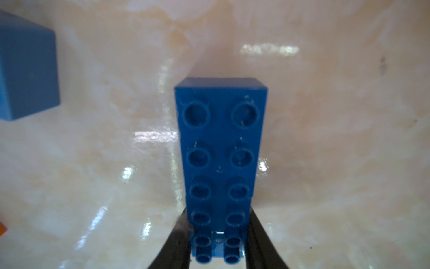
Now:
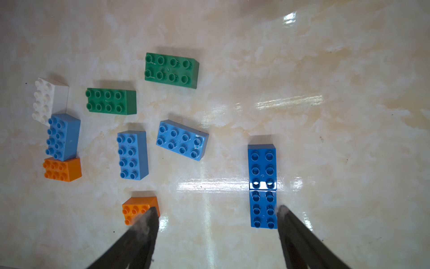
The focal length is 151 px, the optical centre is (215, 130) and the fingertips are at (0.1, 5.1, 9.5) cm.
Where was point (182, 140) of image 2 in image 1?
out of view
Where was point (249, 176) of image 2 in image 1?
[182, 167]
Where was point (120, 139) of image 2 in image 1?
out of view
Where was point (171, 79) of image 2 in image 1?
out of view
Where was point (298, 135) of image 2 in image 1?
[330, 44]
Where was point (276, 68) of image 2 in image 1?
out of view
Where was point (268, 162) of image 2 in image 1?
[240, 132]
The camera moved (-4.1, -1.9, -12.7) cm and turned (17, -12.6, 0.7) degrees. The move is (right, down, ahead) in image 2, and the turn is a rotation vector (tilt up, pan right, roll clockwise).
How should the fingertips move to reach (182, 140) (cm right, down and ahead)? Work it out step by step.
In image 1: out of view, so can't triangulate
Estimated depth ≈ 19.6 cm
Right of the camera = (x - centre x) · depth / focal length = (182 - 215) · 19.6 / 151 = -4.3 cm
Down from the camera = (y - centre y) · depth / focal length = (140 - 130) · 19.6 / 151 = 1.3 cm
Offset = (right, down, depth) - fingertips = (-4.3, 1.3, 19.6) - (0.1, 5.1, 9.5) = (-4.4, -3.8, 10.1) cm
Between the fingers? no
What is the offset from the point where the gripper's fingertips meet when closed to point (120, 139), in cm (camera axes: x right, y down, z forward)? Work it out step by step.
In image 1: out of view, so can't triangulate
Estimated depth ≈ 21.2 cm
Right of the camera ≈ -13.5 cm
Down from the camera ≈ 1.2 cm
Offset = (right, down, depth) - fingertips = (-13.5, 1.2, 21.2) - (0.1, 5.1, 9.5) = (-13.6, -3.9, 11.7) cm
Between the fingers? no
